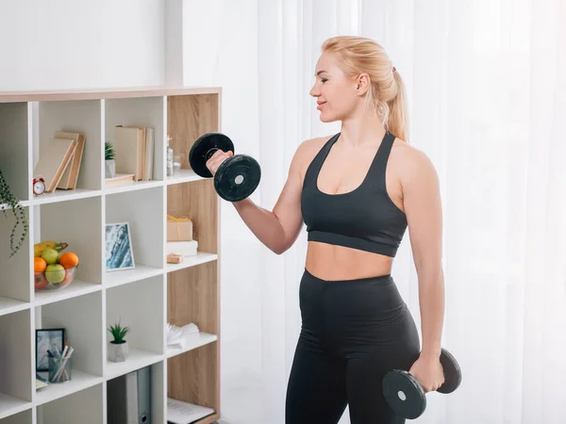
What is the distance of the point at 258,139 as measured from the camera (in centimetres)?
394

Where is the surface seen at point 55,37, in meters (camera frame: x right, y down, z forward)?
(-0.84, -0.64, 3.27)

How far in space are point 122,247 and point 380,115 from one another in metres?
1.38

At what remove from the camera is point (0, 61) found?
307cm

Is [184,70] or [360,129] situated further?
[184,70]

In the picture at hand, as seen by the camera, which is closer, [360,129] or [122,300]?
[360,129]

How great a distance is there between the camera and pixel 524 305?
3162 mm

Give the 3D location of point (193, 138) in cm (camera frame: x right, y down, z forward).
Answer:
(-35, -29, 352)

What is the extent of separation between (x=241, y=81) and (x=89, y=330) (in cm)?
147

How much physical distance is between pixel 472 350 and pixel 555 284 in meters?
0.43

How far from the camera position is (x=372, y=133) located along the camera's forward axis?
2307 mm

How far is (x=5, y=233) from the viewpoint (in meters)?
2.84

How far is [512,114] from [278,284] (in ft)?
3.96

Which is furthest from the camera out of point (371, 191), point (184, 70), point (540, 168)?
point (184, 70)

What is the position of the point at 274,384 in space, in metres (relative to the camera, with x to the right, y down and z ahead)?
(-0.04, 0.73, 3.78)

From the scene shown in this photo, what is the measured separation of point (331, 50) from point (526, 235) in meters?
1.20

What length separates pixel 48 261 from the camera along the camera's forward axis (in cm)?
296

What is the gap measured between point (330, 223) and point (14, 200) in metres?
1.03

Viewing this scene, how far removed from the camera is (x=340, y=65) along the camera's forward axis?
228cm

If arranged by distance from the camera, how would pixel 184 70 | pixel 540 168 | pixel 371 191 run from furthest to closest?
1. pixel 184 70
2. pixel 540 168
3. pixel 371 191

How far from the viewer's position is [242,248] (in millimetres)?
4258

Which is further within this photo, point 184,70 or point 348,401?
point 184,70

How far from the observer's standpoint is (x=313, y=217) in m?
2.29
